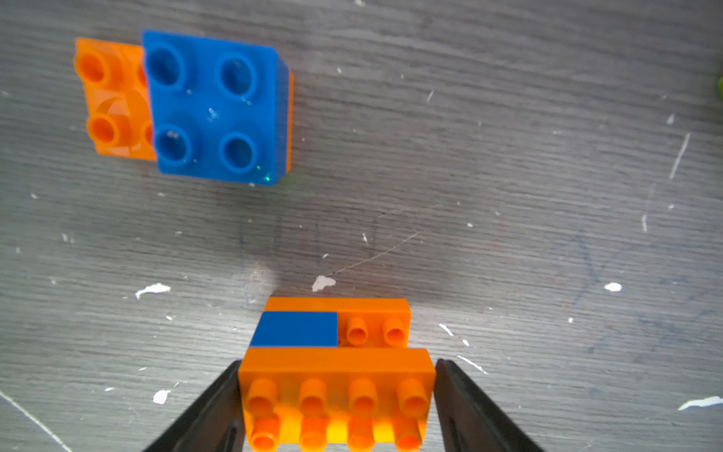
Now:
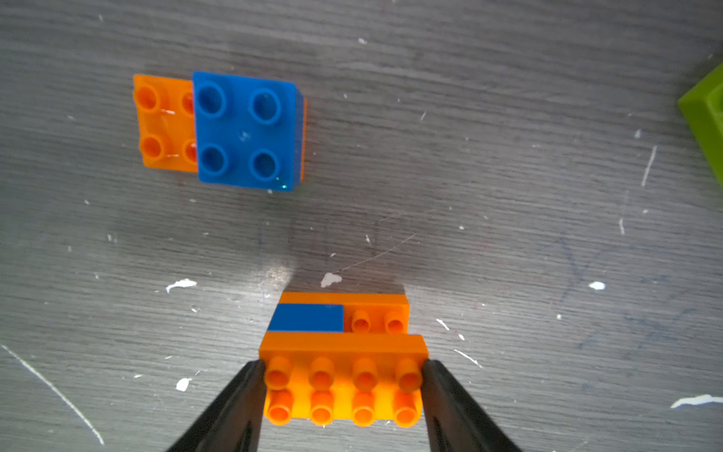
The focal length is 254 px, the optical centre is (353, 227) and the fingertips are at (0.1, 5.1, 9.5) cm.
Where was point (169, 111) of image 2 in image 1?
[123, 86]
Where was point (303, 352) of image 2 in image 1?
[291, 373]
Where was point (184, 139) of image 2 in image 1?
[143, 121]
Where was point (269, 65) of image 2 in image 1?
[247, 31]
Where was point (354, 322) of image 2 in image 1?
[349, 331]
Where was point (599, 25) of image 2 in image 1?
out of view
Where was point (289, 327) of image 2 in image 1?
[276, 342]
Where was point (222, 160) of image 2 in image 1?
[184, 145]
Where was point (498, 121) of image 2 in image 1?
[516, 102]
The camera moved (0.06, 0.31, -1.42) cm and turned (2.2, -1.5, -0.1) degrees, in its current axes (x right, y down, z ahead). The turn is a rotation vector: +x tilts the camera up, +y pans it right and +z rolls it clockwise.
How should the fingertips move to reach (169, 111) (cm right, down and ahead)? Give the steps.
Same point in image 1: (123, 86)
Lens distortion: small
Corrected for the turn = (123, 86) rotated by (-2.2, 1.5, 0.1) degrees = (139, 101)
Parallax in x = 139 − 169 = -30 px
Pixels from centre = 139 − 353 = -214 px
Depth = (focal length × move right − pixels from centre × move ahead) ÷ parallax = (254 × 0.06 − (-214) × (-1.42)) ÷ (-30) = (15.24 − 303.88) ÷ (-30) = -288.64 ÷ (-30) = 9.6 cm
Right of the camera ≈ -7.0 cm
Down from the camera ≈ -4.1 cm
Offset = (right, down, depth) − fingertips = (-7.0, -4.1, 9.6) − (0.1, 5.1, 9.5) = (-7.1, -9.2, 0.1) cm
Between the fingers? no
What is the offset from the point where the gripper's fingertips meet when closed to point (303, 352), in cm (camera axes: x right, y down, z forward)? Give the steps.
Same point in image 1: (291, 373)
Lens distortion: small
Corrected for the turn = (291, 373) rotated by (-2.2, 1.5, 0.1) degrees = (296, 385)
Parallax in y = 385 − 352 = 33 px
Pixels from centre = 385 − 227 = 158 px
Depth = (focal length × move down − pixels from centre × move ahead) ÷ parallax = (254 × 0.31 − 158 × (-1.42)) ÷ 33 = (78.74 − (-224.36)) ÷ 33 = 303.1 ÷ 33 = 9.2 cm
Right of the camera ≈ -1.8 cm
Down from the camera ≈ 4.2 cm
Offset = (right, down, depth) − fingertips = (-1.8, 4.2, 9.2) − (0.1, 5.1, 9.5) = (-1.9, -0.9, -0.3) cm
Between the fingers? yes
